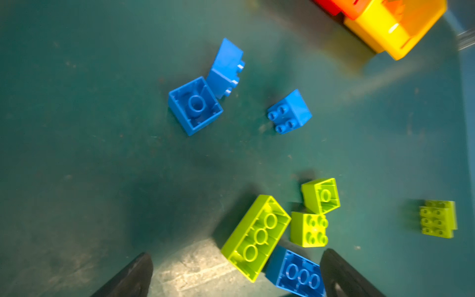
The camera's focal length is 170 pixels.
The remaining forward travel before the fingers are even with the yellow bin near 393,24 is 23 centimetres.
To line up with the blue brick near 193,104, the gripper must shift left.
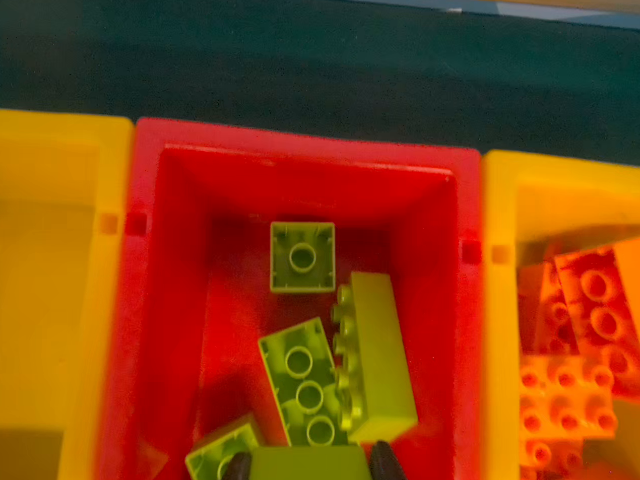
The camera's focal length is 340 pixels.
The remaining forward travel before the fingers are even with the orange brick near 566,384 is 5 centimetres.
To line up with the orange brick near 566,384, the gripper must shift right.
